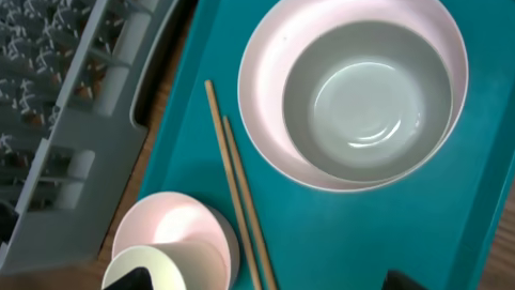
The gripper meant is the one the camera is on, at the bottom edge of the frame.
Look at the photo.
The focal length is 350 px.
Q: If the gripper moves 7 cm in the direction it points, is it still short of the teal tray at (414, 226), or not?
A: Yes
Q: Tell me whether the teal tray is left or right of the end effector. Reply in plain English.
A: I'd say right.
Q: How deep is the wooden chopstick at (207, 85) relative to the fingertips, in the gripper's pointing direction? Give it in cm. Reply in plain English.
A: The wooden chopstick at (207, 85) is 27.2 cm ahead.
Q: Check: the wooden chopstick at (207, 85) lies to the left of the end effector?
A: Yes
